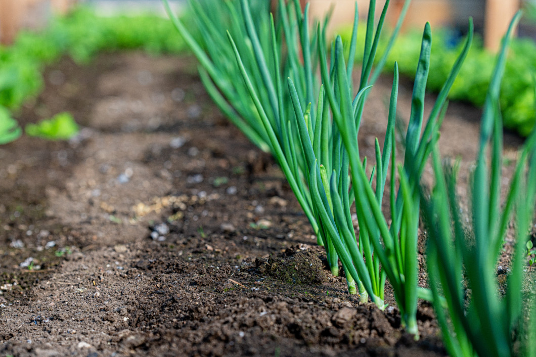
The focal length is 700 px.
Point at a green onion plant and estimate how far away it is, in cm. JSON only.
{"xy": [369, 196], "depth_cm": 55.6}
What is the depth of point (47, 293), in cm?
74.9
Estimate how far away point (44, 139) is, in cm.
123.9
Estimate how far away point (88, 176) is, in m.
1.087
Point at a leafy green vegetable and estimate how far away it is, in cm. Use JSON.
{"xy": [54, 127], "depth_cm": 122.6}
